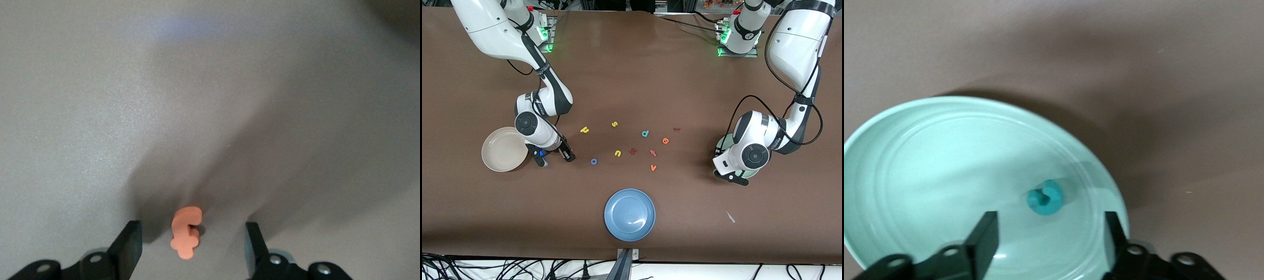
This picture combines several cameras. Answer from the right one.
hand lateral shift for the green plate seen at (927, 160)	left by 8.3 cm
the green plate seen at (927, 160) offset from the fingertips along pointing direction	1.6 cm
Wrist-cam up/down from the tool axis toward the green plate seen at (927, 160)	up
